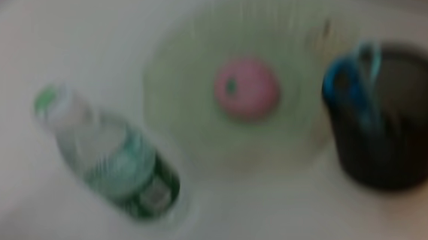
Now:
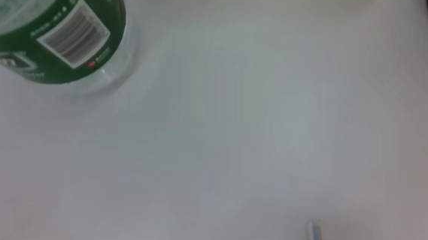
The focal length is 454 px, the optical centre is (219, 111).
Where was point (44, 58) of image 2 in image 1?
[141, 204]
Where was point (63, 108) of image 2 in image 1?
[151, 235]
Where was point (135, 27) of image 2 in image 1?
[186, 187]
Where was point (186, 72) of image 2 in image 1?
[214, 209]
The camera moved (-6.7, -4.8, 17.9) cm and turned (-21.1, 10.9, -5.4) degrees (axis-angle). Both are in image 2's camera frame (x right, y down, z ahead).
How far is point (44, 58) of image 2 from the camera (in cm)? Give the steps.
In image 1: (141, 204)
Lens distortion: small
Without the rotation = (141, 204) rotated by (21.1, -10.9, 5.4) degrees = (47, 22)
Parallax in y = 22 - 58 = -36 px
Pixels from centre = 22 - 111 = -89 px
Depth = (focal length × move down - pixels from centre × move ahead) / parallax = (454 × (-4.8) - (-89) × 17.9) / (-36) = (-2179.2 - (-1593.1)) / (-36) = -586.1 / (-36) = 16.3 cm
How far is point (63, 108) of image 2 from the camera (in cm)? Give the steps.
In image 1: (151, 235)
Lens distortion: small
Without the rotation = (151, 235) rotated by (21.1, -10.9, 5.4) degrees = (58, 55)
Parallax in y = 55 - 108 = -53 px
Pixels from centre = 55 - 111 = -56 px
Depth = (focal length × move down - pixels from centre × move ahead) / parallax = (454 × (-4.8) - (-56) × 17.9) / (-53) = (-2179.2 - (-1002.4)) / (-53) = -1176.8 / (-53) = 22.2 cm
